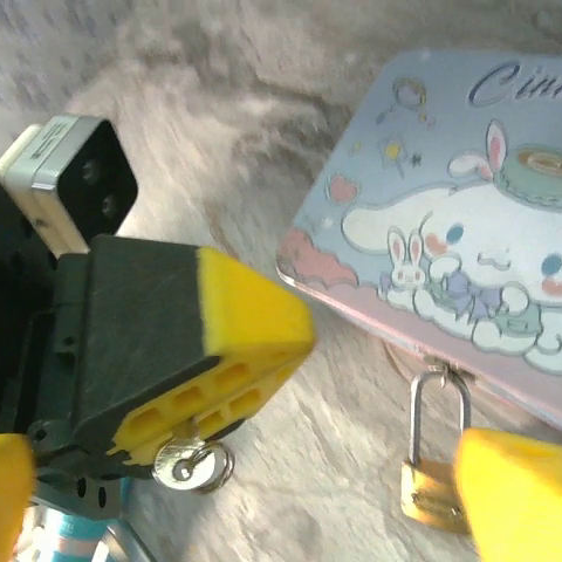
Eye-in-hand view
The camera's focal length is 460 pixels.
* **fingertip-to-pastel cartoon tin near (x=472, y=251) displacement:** right by 3.5 inches, then up by 0.3 inches, then forward by 3.6 inches
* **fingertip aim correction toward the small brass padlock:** right by 3.4 inches, then down by 3.7 inches
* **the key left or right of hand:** left
